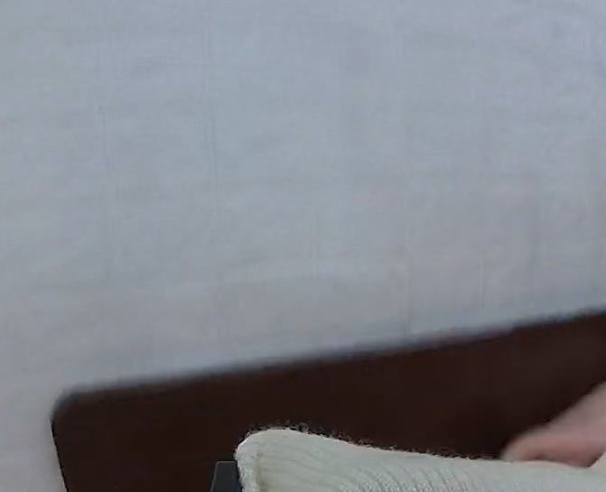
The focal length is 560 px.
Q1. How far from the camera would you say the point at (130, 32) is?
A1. around 0.450 meters

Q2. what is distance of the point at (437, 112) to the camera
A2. around 0.567 meters

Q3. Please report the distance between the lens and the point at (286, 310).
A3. around 0.538 meters

